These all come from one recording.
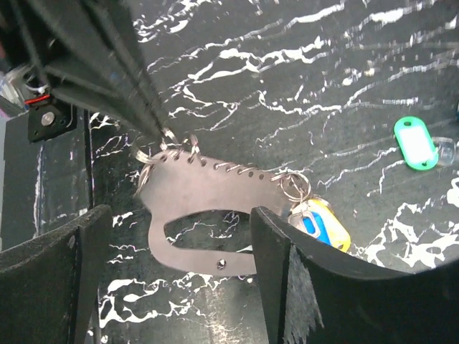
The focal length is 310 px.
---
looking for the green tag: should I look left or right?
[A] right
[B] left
[A] right

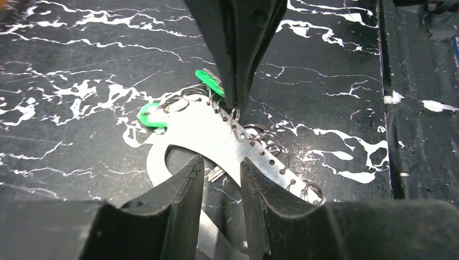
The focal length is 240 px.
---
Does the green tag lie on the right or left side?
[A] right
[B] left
[B] left

